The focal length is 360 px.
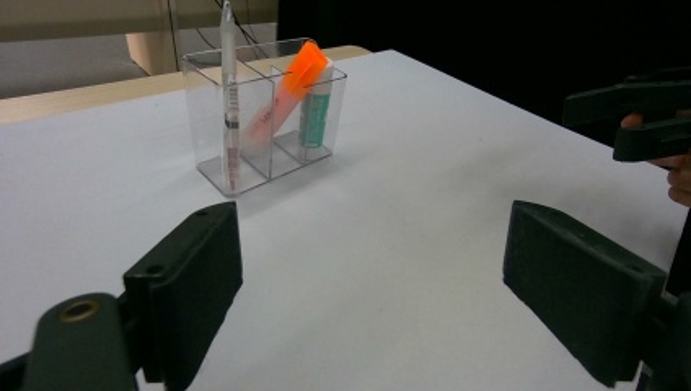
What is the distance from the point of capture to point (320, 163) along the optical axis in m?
0.363

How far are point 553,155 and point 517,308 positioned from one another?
0.895 ft

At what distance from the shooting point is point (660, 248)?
343 millimetres

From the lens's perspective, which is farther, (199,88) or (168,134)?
(168,134)

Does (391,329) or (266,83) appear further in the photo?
(266,83)

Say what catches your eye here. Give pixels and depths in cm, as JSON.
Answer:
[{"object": "slim pen", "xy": [230, 98], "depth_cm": 24.2}, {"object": "leaning orange highlighter", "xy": [286, 90], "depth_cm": 27.4}]

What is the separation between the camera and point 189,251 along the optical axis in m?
0.071

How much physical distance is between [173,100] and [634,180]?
570 mm

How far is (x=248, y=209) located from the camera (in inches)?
11.70

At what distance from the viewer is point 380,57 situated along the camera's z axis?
647mm

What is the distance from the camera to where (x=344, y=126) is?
430mm

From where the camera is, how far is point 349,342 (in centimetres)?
22.2

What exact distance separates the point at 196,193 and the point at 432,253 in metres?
0.206

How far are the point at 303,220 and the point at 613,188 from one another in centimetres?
37.4

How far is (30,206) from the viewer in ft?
0.863

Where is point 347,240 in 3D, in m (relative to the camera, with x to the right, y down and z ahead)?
(0.002, 0.036, 0.289)

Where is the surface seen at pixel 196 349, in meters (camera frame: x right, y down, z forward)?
(-0.030, 0.031, 0.072)

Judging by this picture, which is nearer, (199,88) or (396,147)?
(199,88)
